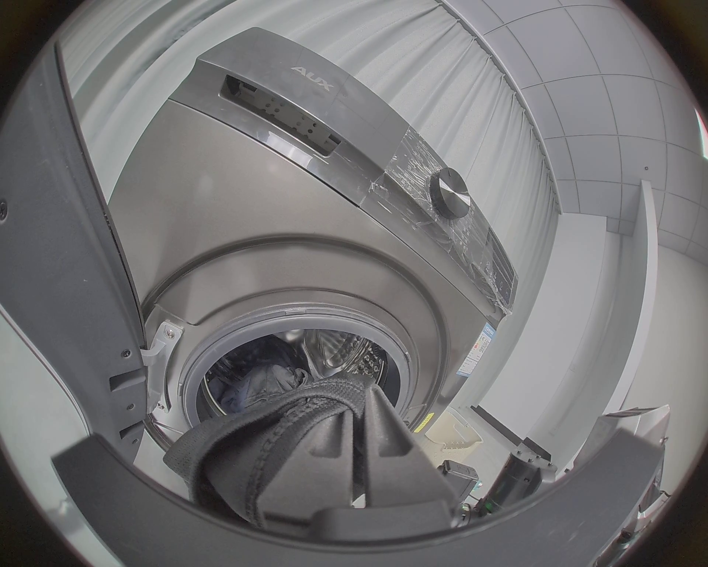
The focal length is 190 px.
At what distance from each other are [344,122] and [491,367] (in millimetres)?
2413

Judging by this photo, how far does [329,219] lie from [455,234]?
6.05 inches

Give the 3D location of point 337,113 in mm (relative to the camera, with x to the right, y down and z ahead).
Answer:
(-13, -150, 132)

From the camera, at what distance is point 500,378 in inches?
68.89

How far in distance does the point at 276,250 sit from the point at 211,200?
71mm

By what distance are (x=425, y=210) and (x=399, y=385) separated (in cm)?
24.5

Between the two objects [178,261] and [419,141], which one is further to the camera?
[419,141]

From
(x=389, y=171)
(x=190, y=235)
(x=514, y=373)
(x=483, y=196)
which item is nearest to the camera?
(x=190, y=235)

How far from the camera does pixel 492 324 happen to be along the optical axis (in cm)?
32.0

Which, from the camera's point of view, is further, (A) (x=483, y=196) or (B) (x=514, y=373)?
(B) (x=514, y=373)

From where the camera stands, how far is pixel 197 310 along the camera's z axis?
5.78 inches

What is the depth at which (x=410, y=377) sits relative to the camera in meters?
0.27

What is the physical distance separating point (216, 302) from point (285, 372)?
1.019 ft

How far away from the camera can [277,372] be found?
1.285 ft

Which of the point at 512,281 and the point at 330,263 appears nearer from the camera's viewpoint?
the point at 330,263

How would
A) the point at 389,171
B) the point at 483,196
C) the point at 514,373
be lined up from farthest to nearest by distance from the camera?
1. the point at 514,373
2. the point at 483,196
3. the point at 389,171

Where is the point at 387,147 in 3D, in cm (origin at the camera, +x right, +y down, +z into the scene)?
(3.3, -13.2, 15.9)

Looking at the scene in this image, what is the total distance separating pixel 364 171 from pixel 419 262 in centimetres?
11.4

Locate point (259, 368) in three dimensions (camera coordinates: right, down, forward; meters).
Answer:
(-0.212, 0.191, 0.383)

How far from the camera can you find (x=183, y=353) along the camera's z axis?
0.15 m

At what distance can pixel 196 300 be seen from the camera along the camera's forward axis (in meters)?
0.14

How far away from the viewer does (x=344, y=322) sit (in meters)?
0.20

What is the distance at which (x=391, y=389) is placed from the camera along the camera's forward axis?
0.28 m
